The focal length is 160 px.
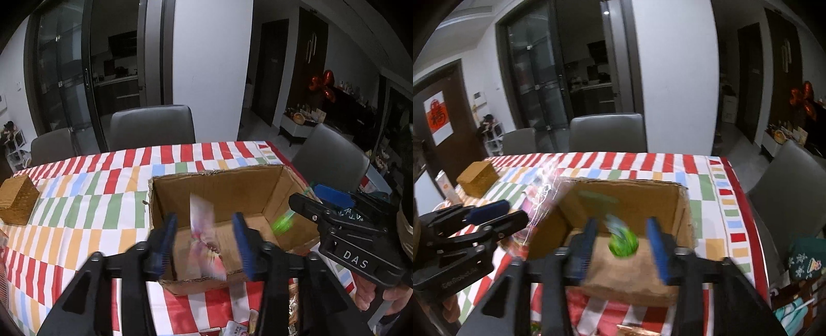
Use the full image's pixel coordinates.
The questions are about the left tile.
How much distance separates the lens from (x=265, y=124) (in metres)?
2.714

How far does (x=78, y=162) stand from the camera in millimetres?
472

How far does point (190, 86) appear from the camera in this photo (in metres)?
1.095

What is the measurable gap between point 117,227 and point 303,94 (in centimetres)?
276.6

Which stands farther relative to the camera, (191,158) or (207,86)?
(207,86)

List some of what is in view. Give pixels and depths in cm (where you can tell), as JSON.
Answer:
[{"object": "small woven box", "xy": [17, 198]}, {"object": "open cardboard box", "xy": [224, 186], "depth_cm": 25.8}]

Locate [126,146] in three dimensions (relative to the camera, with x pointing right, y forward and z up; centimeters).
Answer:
(-33.7, 61.9, 12.7)

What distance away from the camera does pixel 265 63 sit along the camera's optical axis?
7.884 ft

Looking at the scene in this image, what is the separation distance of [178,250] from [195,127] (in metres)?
1.213

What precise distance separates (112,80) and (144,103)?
190.3 centimetres

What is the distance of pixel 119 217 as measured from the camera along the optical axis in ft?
1.077

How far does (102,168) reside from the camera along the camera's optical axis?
455 millimetres

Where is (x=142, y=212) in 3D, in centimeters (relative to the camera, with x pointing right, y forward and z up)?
(-14.6, 34.7, -8.5)

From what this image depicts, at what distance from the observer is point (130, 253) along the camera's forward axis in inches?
2.84

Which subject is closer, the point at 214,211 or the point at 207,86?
the point at 214,211

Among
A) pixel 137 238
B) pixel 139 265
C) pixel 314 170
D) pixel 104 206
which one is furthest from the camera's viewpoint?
pixel 314 170

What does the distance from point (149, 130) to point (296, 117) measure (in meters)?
2.077

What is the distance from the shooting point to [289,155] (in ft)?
6.434
